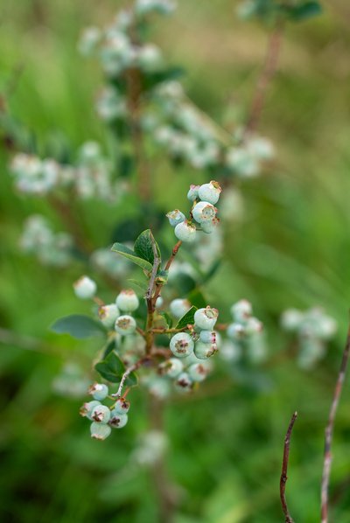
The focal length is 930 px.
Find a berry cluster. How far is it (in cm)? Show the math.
Location: (310, 333)
Endpoints: (303, 311), (317, 361)
Apparent size = sqrt((317 - 303)**2 + (361 - 311)**2) = 52 px
True size ~ 2.3 cm
Depth = focal length * true size / apparent size = 930 * 2.3 / 52 = 41.1 cm
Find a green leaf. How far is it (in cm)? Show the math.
Location: (78, 326)
Endpoints: (52, 324), (104, 328)
Apparent size = sqrt((104 - 52)**2 + (328 - 324)**2) = 52 px
True size ~ 1.8 cm
Depth = focal length * true size / apparent size = 930 * 1.8 / 52 = 32.2 cm
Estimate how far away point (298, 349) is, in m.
0.422
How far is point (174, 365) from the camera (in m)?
0.311
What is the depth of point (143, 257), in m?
0.288
